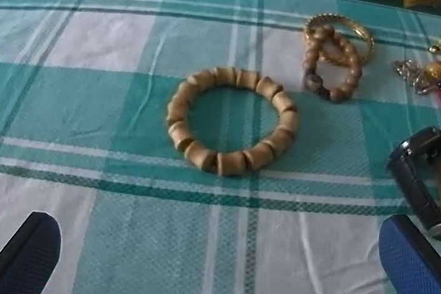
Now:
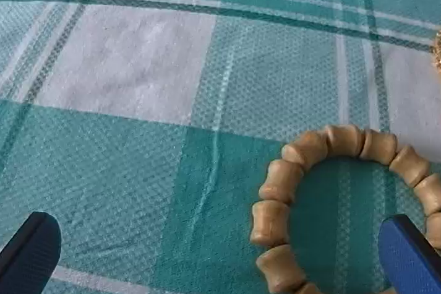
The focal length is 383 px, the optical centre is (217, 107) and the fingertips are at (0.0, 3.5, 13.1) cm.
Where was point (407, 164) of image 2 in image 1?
[265, 86]
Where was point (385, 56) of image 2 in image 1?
[266, 34]
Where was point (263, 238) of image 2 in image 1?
[171, 118]
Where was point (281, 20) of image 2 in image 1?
[197, 17]
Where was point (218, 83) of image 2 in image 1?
[154, 51]
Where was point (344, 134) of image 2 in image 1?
[224, 70]
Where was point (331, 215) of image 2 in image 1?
[216, 114]
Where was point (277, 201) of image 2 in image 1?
[180, 100]
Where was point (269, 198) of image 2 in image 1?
[176, 99]
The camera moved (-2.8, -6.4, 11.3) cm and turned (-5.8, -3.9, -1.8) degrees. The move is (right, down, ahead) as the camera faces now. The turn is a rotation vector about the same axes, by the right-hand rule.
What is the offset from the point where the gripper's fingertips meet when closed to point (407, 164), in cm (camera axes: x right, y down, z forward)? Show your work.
In image 1: (265, 86)
Lens distortion: noticeable, but triangulation still works here
With the camera's turn undone = (265, 86) rotated by (5.8, 3.9, 1.8) degrees = (294, 48)
Shift in y = 48 - 164 = -116 px
Pixels from centre = 48 - 107 = -59 px
Depth = (focal length * move down - pixels from centre * move ahead) / shift = (383 * (-6.4) - (-59) * 11.3) / (-116) = (-2451.2 - (-666.7)) / (-116) = -1784.5 / (-116) = 15.4 cm
Right of the camera: about 8.5 cm
Down from the camera: about 2.5 cm
Offset = (right, down, depth) - fingertips = (8.5, 2.5, 15.4) - (0.0, 3.5, 13.1) = (8.5, -1.0, 2.3) cm
Between the fingers? no
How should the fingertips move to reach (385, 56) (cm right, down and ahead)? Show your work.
In image 1: (266, 34)
Lens distortion: too large to triangulate
Depth by eye: about 19.8 cm
Right of the camera: about 9.4 cm
Down from the camera: about -2.9 cm
Offset = (right, down, depth) - fingertips = (9.4, -2.9, 19.8) - (0.0, 3.5, 13.1) = (9.4, -6.4, 6.7) cm
Between the fingers? no
